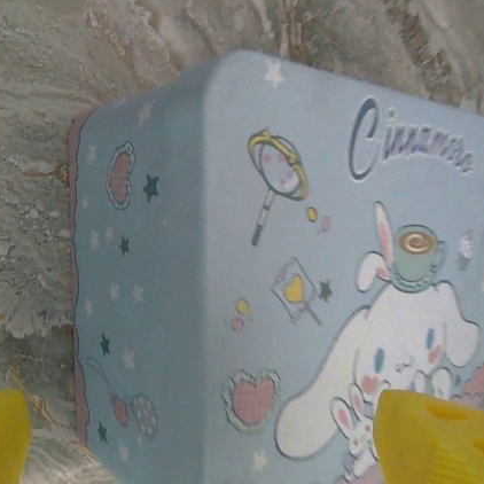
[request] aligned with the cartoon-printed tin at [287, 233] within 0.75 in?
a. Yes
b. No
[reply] b
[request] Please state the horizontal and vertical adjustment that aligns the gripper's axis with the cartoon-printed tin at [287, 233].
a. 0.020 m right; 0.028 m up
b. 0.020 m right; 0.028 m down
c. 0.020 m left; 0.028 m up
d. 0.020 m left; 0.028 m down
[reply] a
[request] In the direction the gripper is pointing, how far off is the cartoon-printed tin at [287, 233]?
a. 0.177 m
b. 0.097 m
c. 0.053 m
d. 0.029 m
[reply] d
